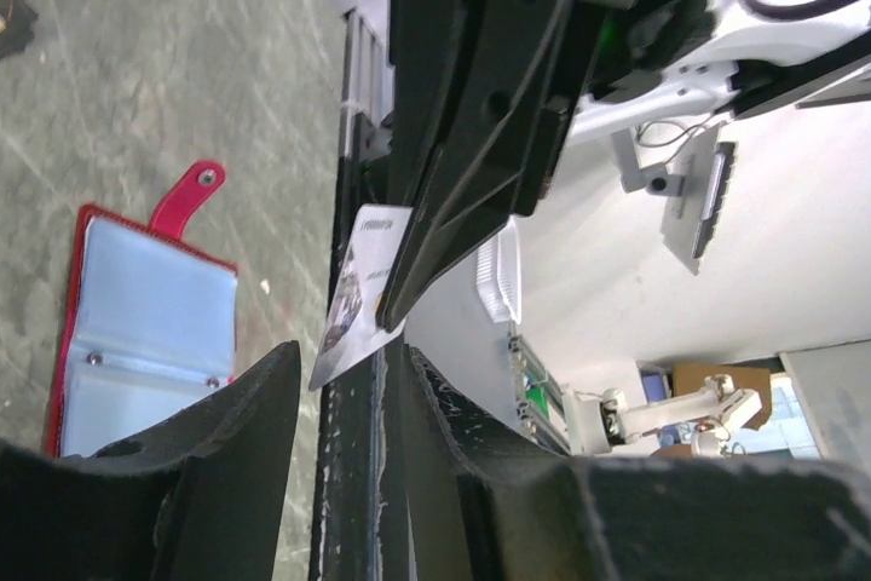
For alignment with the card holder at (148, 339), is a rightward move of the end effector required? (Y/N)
N
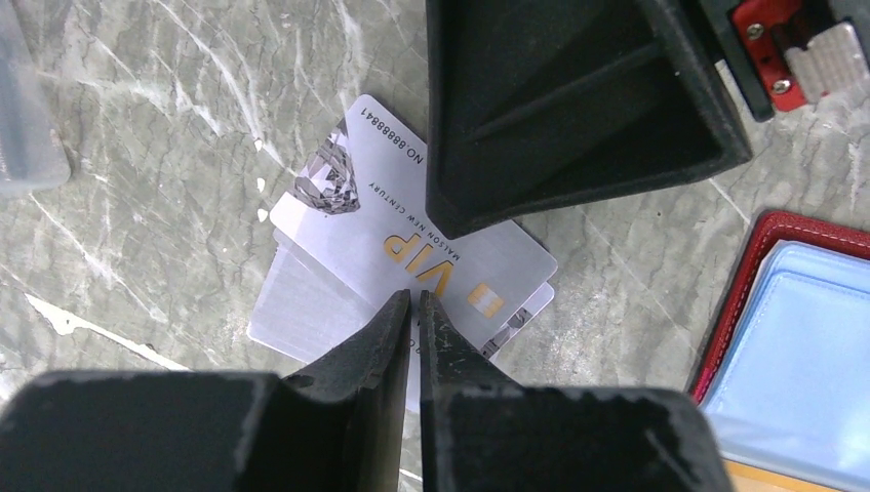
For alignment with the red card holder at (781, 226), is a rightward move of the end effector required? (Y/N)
Y
